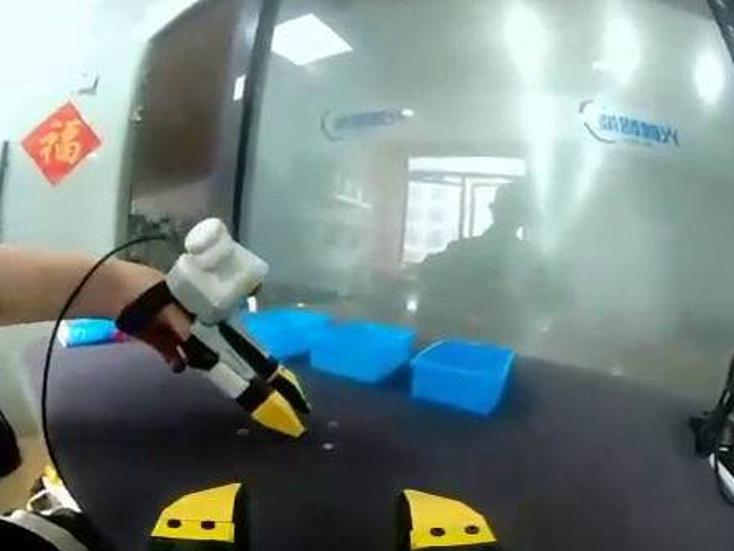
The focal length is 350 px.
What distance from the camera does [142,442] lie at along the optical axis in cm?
23.7

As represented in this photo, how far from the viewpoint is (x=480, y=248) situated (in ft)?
2.361

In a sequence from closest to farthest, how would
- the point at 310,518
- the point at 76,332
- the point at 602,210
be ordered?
the point at 310,518
the point at 76,332
the point at 602,210

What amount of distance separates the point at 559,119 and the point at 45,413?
0.978 m

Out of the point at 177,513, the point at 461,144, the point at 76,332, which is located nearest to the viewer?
the point at 177,513

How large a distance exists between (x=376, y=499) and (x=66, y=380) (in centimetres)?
42.4

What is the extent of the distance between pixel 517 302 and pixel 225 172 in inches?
35.38

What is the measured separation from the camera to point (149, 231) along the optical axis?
4.679ft

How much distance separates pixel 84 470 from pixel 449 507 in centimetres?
27.1

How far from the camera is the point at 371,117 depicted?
0.826 meters

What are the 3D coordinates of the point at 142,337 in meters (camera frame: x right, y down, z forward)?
(-0.208, 0.052, 0.275)

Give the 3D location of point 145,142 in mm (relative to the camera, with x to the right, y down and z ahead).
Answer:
(-1079, -724, 1431)

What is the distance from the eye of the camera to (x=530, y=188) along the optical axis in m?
0.665

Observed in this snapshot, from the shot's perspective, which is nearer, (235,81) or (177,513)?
(177,513)

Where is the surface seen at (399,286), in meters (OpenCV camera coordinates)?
(0.076, 0.024, 0.808)

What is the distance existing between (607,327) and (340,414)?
57.8 centimetres

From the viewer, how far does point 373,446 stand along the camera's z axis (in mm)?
292

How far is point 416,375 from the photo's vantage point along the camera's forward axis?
16.52 inches

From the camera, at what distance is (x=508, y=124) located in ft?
2.217

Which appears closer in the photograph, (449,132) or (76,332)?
(76,332)

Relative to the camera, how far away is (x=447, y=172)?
2.446ft

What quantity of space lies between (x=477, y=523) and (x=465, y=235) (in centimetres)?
70.0

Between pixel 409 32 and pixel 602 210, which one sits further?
pixel 409 32
